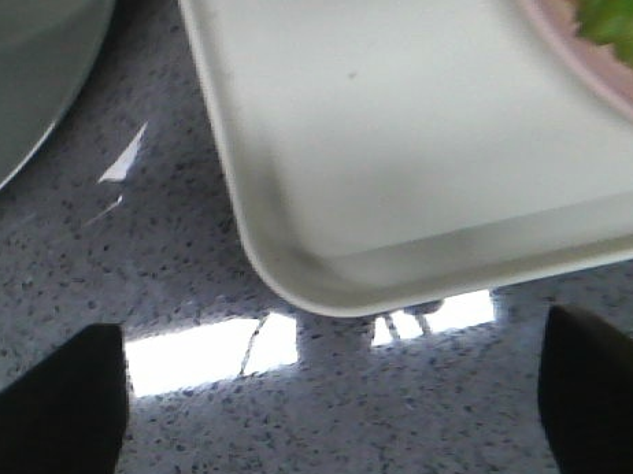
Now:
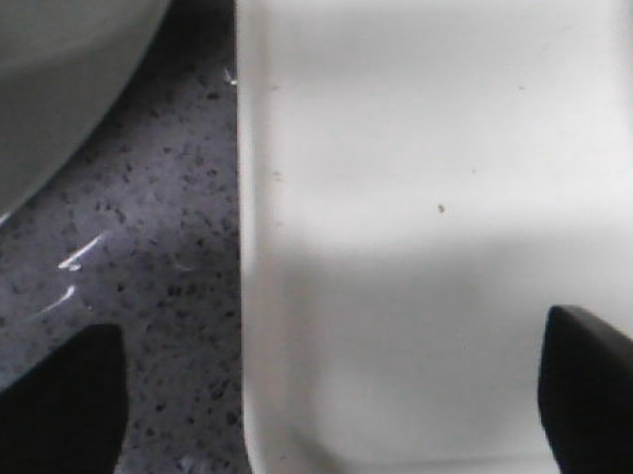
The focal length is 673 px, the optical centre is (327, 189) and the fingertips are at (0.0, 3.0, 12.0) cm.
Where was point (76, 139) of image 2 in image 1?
[81, 72]
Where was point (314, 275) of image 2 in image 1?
[273, 139]
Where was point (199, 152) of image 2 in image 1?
[174, 70]
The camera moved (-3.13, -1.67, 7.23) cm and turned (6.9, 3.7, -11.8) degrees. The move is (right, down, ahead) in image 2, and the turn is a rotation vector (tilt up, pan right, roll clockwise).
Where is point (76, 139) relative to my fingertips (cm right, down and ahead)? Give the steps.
Same point in image 1: (81, 72)
Lens distortion: small, but the point shifts too little to triangulate reliably
Depth by eye ≈ 13.4 cm
Right of the camera = (x − centre x) × depth ÷ focal length = (76 − 327) × 13.4 ÷ 673 = -5.0 cm
Down from the camera = (y − centre y) × depth ÷ focal length = (139 − 189) × 13.4 ÷ 673 = -1.0 cm
From the fingertips = (right, down, depth) − fingertips = (-5.0, -1.0, 13.4) − (0.0, 3.0, 12.0) = (-5.0, -4.0, 1.4) cm
If I closed now, would that point be between the fingertips? no
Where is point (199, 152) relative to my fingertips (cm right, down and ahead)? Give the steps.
Same point in image 1: (174, 70)
Lens distortion: small
Without the rotation = (174, 70) rotated by (-6.9, -3.7, 11.8) degrees = (150, 117)
Shift in x = 150 − 199 = -49 px
Pixels from centre = 150 − 327 = -177 px
Depth = (focal length × move right − pixels from centre × move ahead) ÷ shift = (673 × (-3.13) − (-177) × 7.23) ÷ (-49) = (-2106.49 − (-1279.71)) ÷ (-49) = -826.78 ÷ (-49) = 16.9 cm
Right of the camera = (x − centre x) × depth ÷ focal length = (199 − 327) × 16.9 ÷ 673 = -3.2 cm
Down from the camera = (y − centre y) × depth ÷ focal length = (152 − 189) × 16.9 ÷ 673 = -0.9 cm
From the fingertips = (right, down, depth) − fingertips = (-3.2, -0.9, 16.9) − (0.0, 3.0, 12.0) = (-3.2, -3.9, 4.9) cm
If I closed now, would that point be between the fingertips? no
